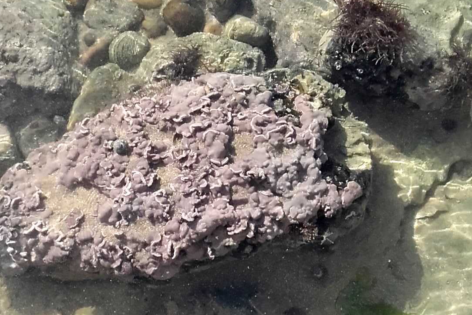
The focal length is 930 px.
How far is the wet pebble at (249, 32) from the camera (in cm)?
110.7
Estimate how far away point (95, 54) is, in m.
1.097
